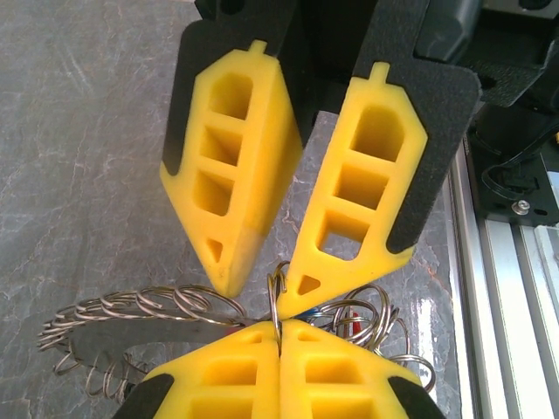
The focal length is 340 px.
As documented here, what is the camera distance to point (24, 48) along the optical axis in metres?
0.469

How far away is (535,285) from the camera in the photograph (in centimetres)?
27.2

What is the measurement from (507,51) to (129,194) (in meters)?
0.309

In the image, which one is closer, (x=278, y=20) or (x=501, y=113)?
(x=278, y=20)

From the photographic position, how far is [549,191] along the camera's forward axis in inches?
12.48

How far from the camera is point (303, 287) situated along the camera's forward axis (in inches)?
3.39

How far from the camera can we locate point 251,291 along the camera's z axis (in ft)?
0.883

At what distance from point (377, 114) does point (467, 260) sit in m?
0.261

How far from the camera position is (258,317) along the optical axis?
0.846 feet

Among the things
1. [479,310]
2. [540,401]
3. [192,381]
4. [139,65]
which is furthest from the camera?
[139,65]

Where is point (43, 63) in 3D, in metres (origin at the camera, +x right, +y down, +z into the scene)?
(-0.307, -0.194, 0.450)

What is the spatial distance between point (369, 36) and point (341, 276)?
5.3cm

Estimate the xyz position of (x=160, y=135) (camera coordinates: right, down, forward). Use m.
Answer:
(-0.124, -0.081, 0.370)

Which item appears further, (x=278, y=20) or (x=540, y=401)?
(x=540, y=401)

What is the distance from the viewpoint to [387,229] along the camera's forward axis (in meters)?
0.076

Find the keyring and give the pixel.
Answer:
(277, 292)

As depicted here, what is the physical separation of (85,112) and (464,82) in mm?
423

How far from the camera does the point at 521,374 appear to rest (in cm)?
23.6
